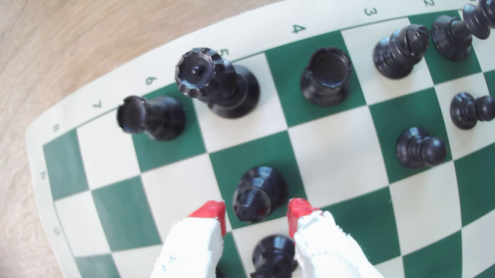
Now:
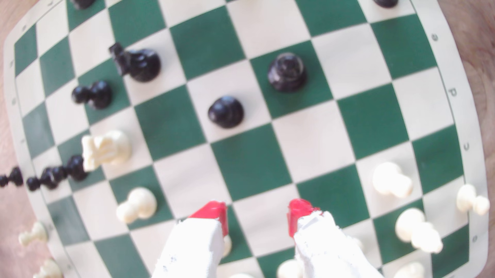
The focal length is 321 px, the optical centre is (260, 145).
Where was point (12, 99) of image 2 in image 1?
[53, 227]
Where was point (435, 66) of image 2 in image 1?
out of view
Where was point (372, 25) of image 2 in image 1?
out of view
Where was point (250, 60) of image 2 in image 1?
[403, 259]
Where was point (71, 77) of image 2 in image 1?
[153, 243]
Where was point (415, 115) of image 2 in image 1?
out of view
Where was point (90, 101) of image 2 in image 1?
out of view
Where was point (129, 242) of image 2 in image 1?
out of view
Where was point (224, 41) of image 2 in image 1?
[379, 239]
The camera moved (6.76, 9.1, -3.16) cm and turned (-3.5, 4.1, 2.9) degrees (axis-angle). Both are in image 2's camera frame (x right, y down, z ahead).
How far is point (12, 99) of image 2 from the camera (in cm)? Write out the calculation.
In image 1: (53, 227)
Lens distortion: too large to triangulate
Depth ≈ 18.3 cm
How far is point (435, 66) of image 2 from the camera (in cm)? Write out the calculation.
In image 1: out of view, so can't triangulate
Depth ≈ 16.4 cm
